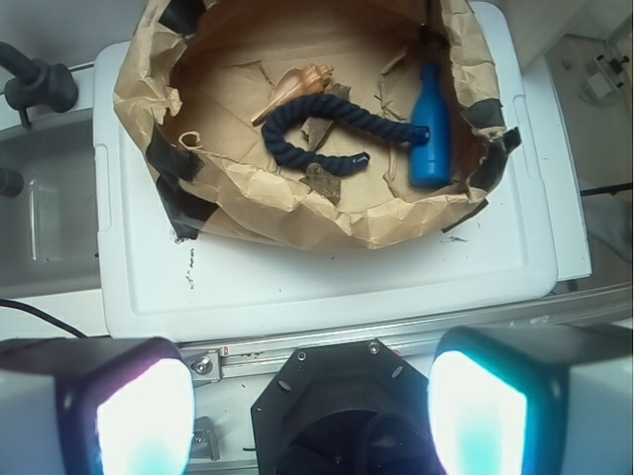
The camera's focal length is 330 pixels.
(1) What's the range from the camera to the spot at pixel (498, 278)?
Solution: 28.2 cm
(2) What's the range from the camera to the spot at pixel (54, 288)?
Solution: 31.5 cm
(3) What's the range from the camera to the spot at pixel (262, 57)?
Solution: 30.2 cm
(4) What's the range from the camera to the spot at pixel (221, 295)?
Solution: 28.7 cm
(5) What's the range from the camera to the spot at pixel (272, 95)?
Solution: 29.3 cm
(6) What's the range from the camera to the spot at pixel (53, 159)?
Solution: 32.8 cm
